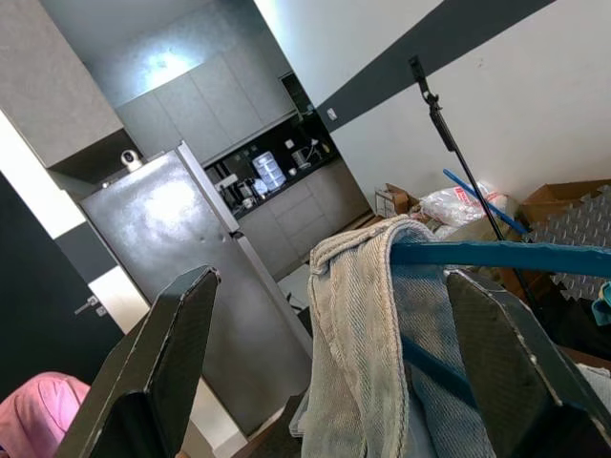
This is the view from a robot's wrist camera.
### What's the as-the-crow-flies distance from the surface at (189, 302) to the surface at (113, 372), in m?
approx. 0.020 m

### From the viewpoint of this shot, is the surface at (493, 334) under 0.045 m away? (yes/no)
no

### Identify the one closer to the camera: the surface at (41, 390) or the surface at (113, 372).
the surface at (113, 372)

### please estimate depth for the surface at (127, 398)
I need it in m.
approx. 0.066 m

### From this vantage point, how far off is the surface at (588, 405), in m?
approx. 0.064 m

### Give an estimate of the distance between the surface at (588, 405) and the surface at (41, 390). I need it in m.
approx. 1.150 m

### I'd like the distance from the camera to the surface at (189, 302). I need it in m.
approx. 0.085 m

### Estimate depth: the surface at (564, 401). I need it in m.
approx. 0.065 m

